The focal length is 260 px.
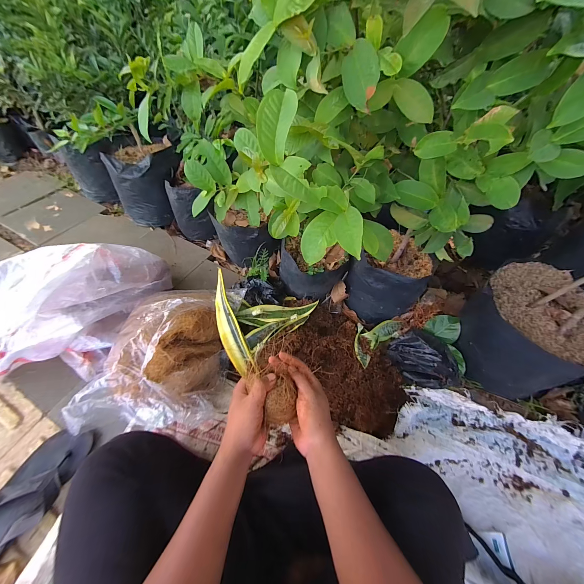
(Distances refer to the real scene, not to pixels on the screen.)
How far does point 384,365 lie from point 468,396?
22.0cm

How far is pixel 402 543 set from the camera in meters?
0.385

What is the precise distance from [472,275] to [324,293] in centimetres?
55.3

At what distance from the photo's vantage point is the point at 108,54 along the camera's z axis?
31.88 inches

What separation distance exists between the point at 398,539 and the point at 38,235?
1.487 meters

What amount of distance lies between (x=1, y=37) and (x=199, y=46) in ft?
2.726

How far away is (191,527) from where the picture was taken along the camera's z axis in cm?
31.2

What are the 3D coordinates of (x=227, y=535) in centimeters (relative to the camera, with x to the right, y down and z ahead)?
(-8.4, 31.4, 33.0)

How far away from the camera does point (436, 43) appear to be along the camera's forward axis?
0.292 meters

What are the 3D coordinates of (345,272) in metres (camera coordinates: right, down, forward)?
(0.163, -0.058, 0.780)

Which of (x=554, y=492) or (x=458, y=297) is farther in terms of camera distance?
(x=458, y=297)

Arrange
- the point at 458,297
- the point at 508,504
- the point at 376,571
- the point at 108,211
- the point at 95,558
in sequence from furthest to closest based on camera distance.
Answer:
1. the point at 108,211
2. the point at 458,297
3. the point at 508,504
4. the point at 95,558
5. the point at 376,571

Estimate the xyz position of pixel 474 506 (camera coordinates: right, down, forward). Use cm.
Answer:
(38.4, 45.3, 53.9)

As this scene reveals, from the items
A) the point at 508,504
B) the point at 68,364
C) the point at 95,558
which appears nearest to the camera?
the point at 95,558

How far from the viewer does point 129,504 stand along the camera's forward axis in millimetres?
359

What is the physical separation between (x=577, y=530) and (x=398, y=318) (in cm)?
53.5

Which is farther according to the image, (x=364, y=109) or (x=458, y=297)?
(x=458, y=297)

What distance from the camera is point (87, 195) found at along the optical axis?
117.3 cm

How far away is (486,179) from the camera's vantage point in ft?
1.356

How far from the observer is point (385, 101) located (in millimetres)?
331

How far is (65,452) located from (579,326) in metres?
1.179

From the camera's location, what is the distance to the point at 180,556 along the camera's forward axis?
0.296 meters

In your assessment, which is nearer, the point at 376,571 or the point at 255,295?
the point at 376,571
